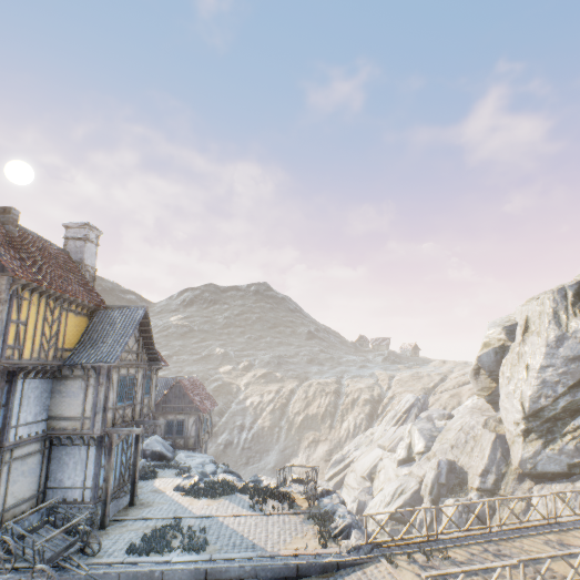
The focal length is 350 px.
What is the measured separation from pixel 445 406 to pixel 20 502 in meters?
53.3

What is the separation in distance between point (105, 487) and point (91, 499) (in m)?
0.73

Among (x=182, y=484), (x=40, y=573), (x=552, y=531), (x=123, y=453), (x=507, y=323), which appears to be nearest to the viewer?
(x=40, y=573)

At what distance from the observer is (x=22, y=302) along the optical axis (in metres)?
13.5

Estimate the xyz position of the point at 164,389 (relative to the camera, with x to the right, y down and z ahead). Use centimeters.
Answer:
(-1158, 941, 3337)

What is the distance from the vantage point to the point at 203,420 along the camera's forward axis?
32180 millimetres

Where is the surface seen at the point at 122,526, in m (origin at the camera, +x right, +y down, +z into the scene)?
(-7.32, 10.43, 15.64)

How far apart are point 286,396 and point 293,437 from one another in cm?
1289

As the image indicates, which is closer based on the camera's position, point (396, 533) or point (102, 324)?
point (102, 324)

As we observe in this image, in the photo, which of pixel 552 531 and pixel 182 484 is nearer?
pixel 552 531

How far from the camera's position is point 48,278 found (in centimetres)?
1490

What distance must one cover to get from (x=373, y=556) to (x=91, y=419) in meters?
12.8

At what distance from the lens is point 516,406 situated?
27287 millimetres

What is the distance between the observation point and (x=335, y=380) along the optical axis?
74984 mm

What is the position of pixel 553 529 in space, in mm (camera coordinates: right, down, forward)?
(10993, 10004, 13903)

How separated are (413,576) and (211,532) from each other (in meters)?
8.24

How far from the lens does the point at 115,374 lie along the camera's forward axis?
17.1 meters

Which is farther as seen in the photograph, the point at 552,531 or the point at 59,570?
the point at 552,531

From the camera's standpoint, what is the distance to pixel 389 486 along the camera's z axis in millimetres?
35219

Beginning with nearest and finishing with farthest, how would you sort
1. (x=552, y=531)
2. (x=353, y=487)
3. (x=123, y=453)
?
(x=552, y=531) → (x=123, y=453) → (x=353, y=487)

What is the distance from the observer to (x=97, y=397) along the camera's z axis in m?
16.0

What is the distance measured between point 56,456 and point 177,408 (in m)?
15.4

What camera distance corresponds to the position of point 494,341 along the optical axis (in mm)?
34748
